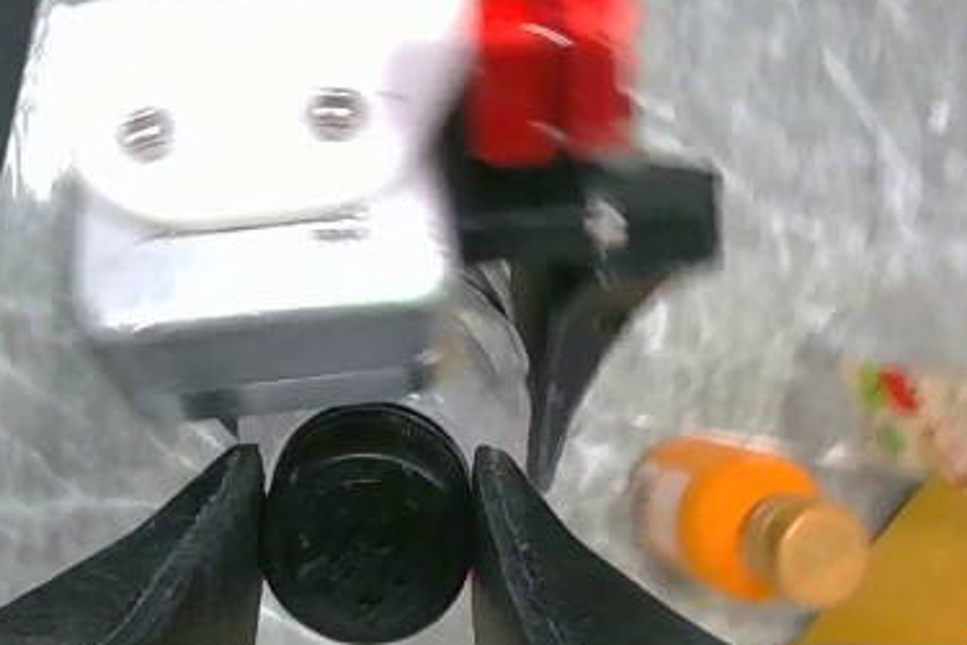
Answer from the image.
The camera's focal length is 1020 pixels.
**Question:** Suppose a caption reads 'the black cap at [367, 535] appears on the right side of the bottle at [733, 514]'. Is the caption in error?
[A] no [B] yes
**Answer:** B

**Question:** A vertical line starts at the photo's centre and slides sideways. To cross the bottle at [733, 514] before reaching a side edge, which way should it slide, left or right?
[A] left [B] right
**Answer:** B

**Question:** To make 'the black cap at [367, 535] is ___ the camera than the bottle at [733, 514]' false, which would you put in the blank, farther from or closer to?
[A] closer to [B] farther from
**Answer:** B

